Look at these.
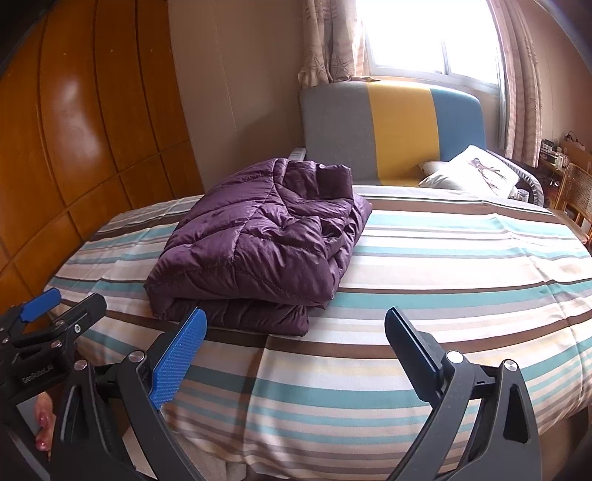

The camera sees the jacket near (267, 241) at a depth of 17.8 centimeters.
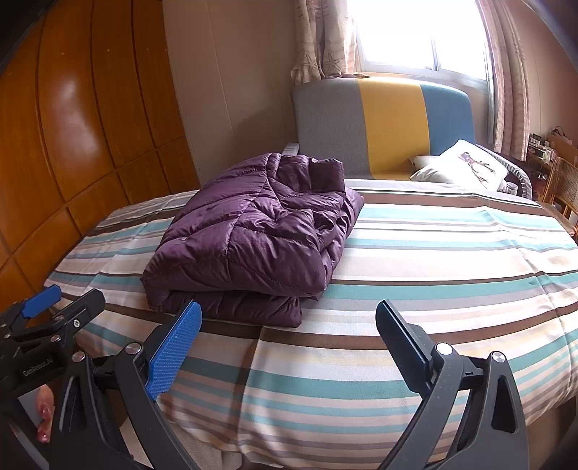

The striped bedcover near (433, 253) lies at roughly 25.3 centimeters from the camera.
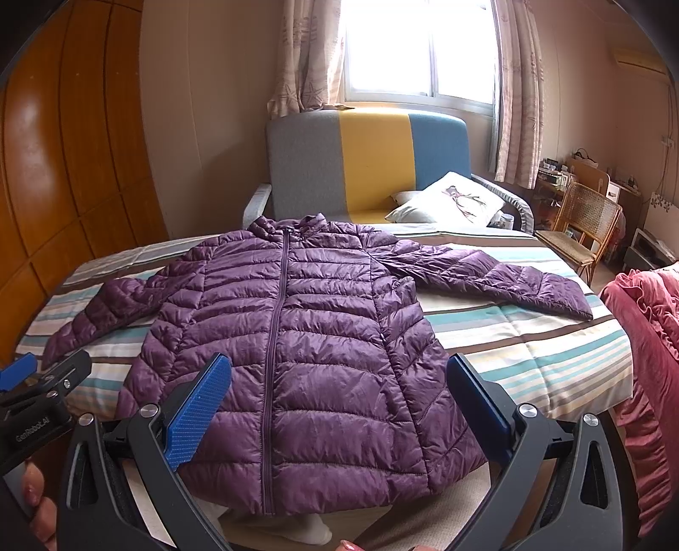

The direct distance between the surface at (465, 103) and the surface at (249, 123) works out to 142.1 centimeters.
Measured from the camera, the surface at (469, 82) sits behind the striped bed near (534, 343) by 90.5 centimeters.
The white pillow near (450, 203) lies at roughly 92.3 centimeters from the camera.
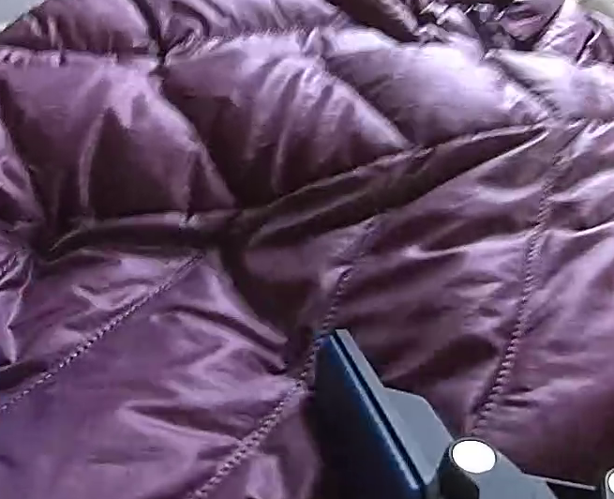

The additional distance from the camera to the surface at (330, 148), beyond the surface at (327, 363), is 3.8 centimeters.
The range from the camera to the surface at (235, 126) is 14.9 centimeters.
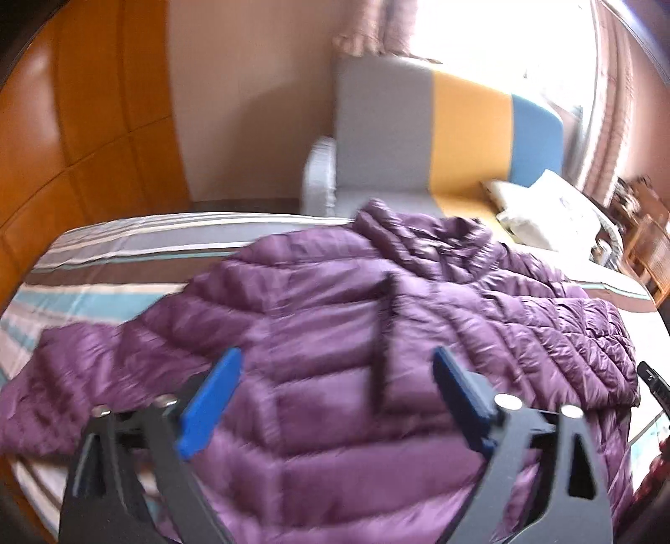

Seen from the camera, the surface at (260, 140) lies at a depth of 115.5 centimeters.
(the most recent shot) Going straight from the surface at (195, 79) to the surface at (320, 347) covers 150.4 centimeters.
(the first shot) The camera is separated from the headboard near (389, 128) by 102.2 centimeters.
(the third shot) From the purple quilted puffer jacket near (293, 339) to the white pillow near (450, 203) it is 87.6 centimeters.
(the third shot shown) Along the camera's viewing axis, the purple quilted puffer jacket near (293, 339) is 30.6 centimeters out.
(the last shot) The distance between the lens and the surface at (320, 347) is 18.1 centimeters.
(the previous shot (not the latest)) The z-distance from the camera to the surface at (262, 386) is 11.7 centimeters.
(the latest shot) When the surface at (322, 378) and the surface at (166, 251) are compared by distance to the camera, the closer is the surface at (322, 378).
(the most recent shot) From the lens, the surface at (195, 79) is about 89.5 centimeters away.
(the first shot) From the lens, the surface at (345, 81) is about 104.5 centimeters away.
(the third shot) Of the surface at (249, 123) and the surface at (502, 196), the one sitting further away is the surface at (249, 123).
